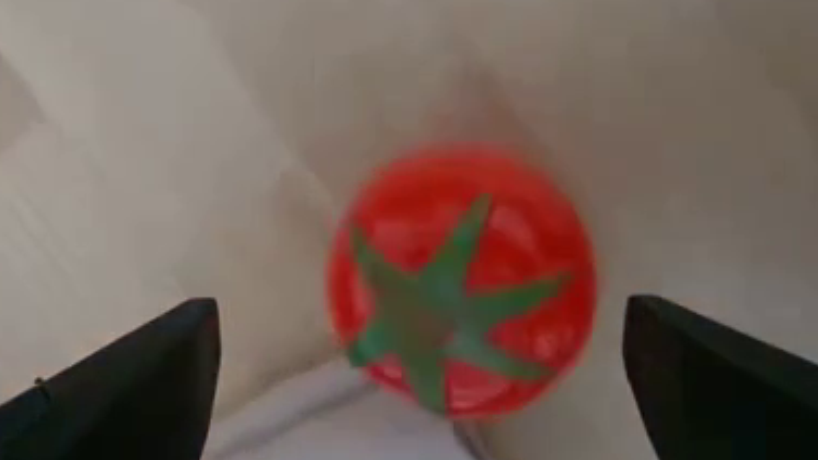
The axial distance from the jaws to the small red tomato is 0.016 m.
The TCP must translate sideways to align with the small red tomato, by 0.009 m to the right.
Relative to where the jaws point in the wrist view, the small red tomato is 0.002 m up.
